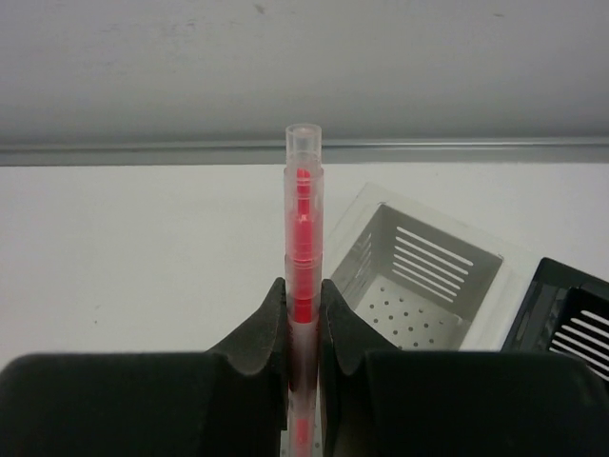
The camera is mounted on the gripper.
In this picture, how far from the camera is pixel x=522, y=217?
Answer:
34.6 centimetres
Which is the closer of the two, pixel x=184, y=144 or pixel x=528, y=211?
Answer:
Pixel x=528, y=211
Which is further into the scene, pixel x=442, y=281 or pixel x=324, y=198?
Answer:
Pixel x=324, y=198
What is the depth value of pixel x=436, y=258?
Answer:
23.5 centimetres
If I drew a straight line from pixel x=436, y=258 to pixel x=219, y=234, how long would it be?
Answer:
23.2 centimetres
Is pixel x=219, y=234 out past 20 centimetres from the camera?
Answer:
Yes
